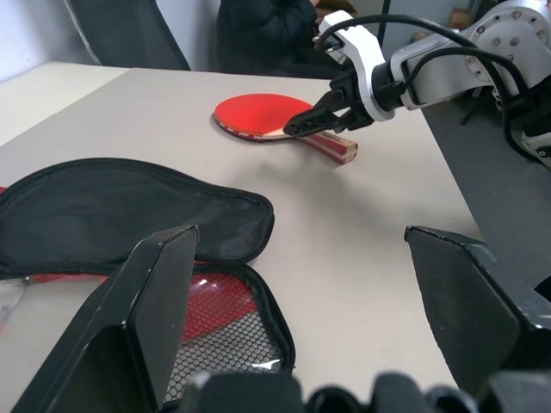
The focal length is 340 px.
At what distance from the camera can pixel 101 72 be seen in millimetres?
762

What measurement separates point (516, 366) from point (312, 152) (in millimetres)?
403

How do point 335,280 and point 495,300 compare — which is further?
point 335,280

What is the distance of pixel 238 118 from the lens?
0.519 metres

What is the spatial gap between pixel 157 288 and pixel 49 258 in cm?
28.0

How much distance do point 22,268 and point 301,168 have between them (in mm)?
298

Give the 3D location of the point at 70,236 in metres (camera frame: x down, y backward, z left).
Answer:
(0.023, -0.313, 0.189)

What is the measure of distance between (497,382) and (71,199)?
1.301 feet

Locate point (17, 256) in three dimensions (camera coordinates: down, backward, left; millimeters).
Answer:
(39, -292, 223)

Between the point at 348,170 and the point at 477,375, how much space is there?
355 mm

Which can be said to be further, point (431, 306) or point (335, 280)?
point (335, 280)

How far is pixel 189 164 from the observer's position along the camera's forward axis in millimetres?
434

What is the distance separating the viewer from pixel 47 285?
278 mm

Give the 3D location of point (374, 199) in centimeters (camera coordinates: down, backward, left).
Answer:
(-1.3, -36.5, -10.8)

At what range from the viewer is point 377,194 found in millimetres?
371

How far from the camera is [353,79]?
1.088 ft

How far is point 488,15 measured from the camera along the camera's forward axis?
250 millimetres

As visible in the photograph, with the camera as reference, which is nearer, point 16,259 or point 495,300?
point 495,300

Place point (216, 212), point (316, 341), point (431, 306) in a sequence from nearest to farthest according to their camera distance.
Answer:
point (431, 306), point (316, 341), point (216, 212)

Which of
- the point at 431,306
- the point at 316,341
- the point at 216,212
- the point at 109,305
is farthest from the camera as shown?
the point at 216,212

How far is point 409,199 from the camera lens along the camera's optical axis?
0.363m

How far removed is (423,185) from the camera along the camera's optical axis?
38.4 centimetres

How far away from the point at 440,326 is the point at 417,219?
0.892 feet
